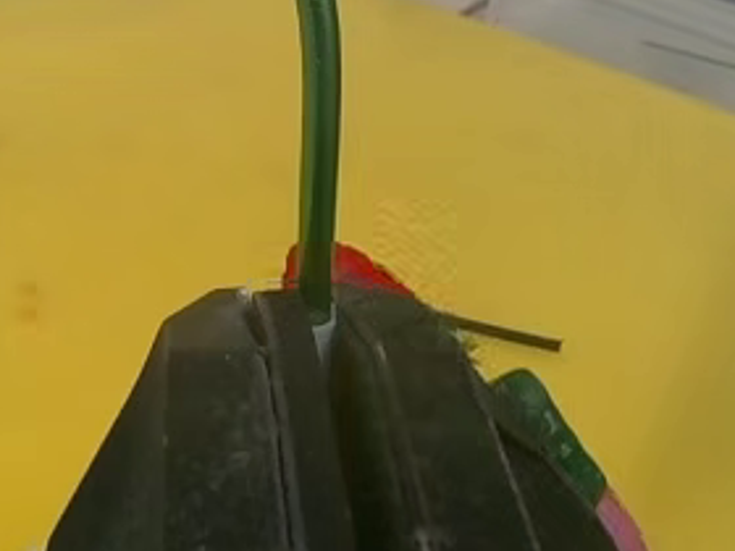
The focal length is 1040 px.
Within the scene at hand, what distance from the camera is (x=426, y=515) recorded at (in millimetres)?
64

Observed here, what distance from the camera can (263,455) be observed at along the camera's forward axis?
0.216ft

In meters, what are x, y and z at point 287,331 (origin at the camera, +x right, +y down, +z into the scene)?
(-0.006, 0.004, 0.078)

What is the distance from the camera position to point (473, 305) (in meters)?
0.311

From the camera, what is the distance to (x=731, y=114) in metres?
0.480

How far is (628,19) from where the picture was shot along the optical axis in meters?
0.503

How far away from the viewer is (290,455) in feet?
0.219

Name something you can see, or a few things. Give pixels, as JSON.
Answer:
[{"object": "green candle", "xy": [316, 11]}]

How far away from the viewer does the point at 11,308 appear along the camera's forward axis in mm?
267

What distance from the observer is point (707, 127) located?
46.0 cm
